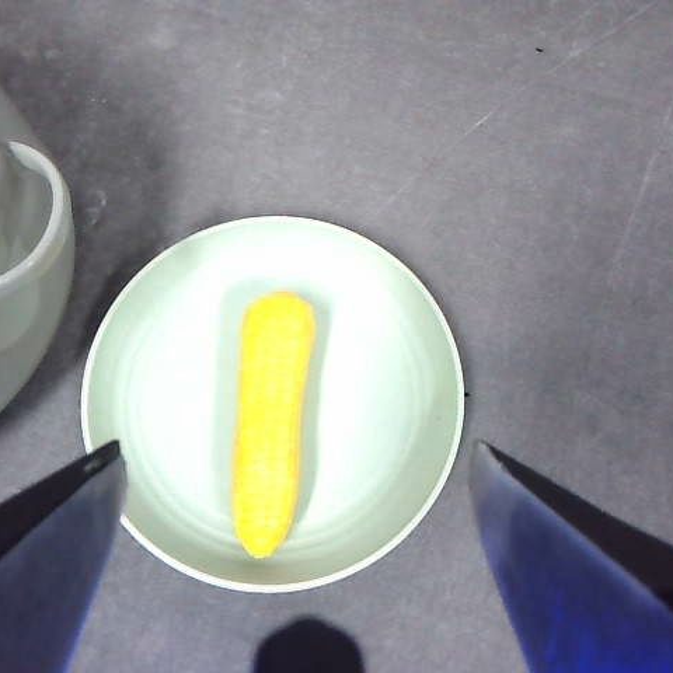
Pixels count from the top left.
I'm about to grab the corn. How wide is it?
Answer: 3.2 cm
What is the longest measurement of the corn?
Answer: 13.3 cm
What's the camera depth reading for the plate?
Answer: 35.5 cm
